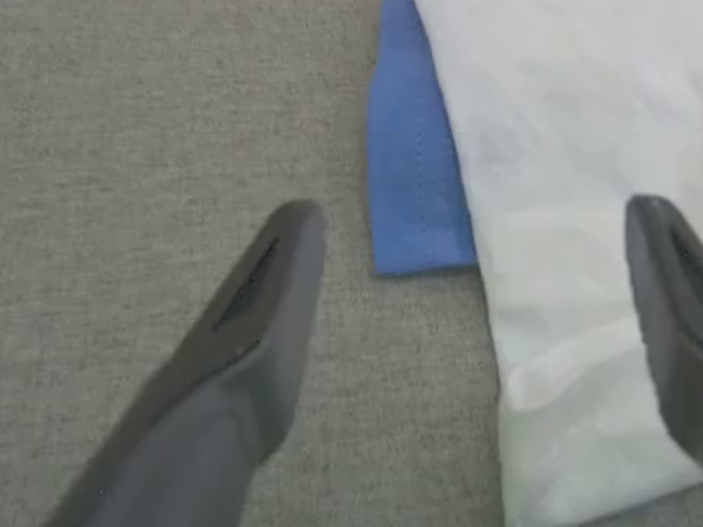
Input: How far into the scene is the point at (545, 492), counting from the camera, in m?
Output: The camera is 0.145 m from the point at (545, 492).
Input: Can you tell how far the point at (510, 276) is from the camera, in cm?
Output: It's 16.8 cm away.
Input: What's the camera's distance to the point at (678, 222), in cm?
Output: I'd estimate 9.4 cm.
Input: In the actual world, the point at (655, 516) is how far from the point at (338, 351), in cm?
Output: Best guess: 7.1 cm.
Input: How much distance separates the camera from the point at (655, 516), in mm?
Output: I'd say 151 mm.
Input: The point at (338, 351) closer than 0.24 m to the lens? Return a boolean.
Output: True
